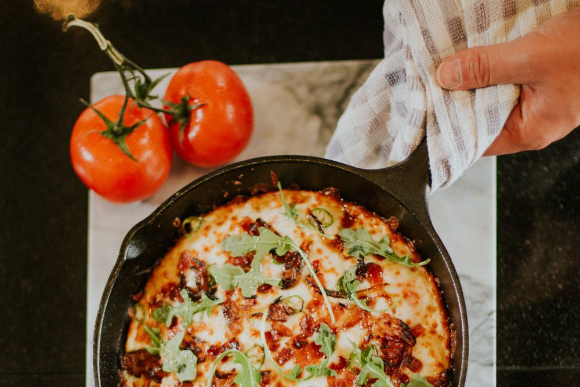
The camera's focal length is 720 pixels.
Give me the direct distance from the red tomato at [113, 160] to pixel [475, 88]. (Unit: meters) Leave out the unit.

0.226

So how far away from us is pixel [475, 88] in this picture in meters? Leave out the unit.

0.416

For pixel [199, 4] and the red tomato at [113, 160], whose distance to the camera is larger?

pixel [199, 4]

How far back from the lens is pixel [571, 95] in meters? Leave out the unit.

0.420

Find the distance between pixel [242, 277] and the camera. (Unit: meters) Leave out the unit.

0.435

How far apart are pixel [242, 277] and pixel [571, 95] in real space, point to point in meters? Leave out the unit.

0.222

